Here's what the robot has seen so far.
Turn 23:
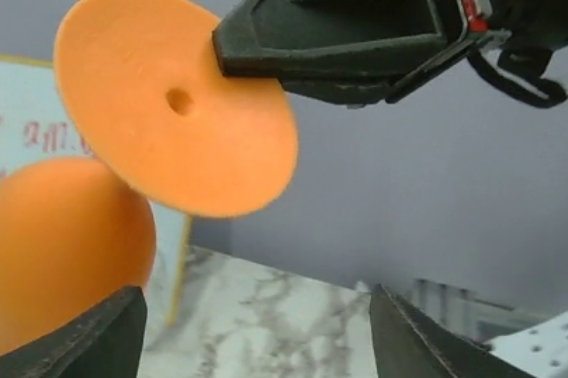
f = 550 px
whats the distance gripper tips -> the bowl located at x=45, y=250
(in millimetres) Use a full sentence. Measured from the fingertips, the bowl located at x=45, y=250 is 92 mm away.
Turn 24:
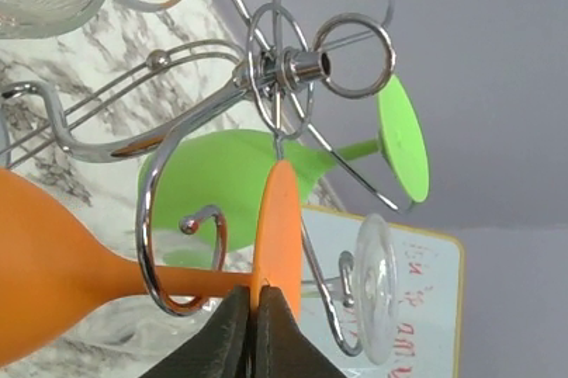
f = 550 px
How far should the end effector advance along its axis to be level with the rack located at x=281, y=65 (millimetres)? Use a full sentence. The along-axis distance from the fingertips to the rack located at x=281, y=65 works out to 117 mm.
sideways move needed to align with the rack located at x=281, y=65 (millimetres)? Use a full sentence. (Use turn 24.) The TCP must translate sideways to align with the rack located at x=281, y=65, by 6 mm to the right.
